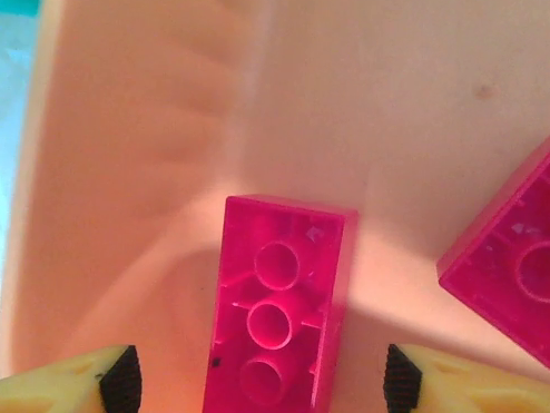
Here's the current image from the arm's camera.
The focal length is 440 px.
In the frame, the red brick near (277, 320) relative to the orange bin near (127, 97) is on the right.
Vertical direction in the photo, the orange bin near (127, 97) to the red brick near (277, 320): down.
